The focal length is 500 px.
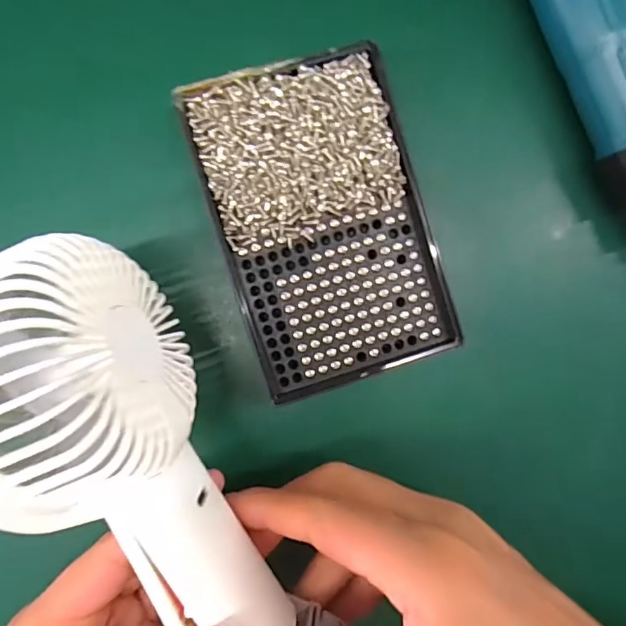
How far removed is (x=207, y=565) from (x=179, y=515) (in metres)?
0.02

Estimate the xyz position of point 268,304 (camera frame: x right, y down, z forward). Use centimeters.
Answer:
(-2.0, -0.4, 22.0)

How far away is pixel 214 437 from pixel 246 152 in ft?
0.43

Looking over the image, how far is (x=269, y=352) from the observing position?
0.725 ft

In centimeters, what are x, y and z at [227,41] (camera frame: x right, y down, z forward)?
(-6.4, -20.2, 37.0)

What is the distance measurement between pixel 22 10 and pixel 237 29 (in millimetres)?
141

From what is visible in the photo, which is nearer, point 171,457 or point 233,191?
point 171,457

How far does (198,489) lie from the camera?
0.17 metres

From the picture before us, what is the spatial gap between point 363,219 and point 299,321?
0.05 m

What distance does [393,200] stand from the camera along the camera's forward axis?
0.22 meters

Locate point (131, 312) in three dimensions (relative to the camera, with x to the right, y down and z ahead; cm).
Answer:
(-5.8, 0.0, 16.1)

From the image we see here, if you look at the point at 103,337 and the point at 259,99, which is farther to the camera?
the point at 259,99

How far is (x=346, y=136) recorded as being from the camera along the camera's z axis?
21.3 centimetres

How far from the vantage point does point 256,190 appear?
0.21 meters

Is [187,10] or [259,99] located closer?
[259,99]

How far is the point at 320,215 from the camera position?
219 millimetres

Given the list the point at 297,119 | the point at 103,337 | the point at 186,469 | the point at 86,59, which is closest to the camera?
the point at 103,337

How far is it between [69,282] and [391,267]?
0.13 metres

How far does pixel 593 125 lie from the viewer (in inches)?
8.89

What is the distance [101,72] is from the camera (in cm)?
34.8

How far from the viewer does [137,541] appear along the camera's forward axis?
0.16 meters

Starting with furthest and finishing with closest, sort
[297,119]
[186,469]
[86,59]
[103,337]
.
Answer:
[86,59], [297,119], [186,469], [103,337]

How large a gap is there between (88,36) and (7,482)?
0.31 meters
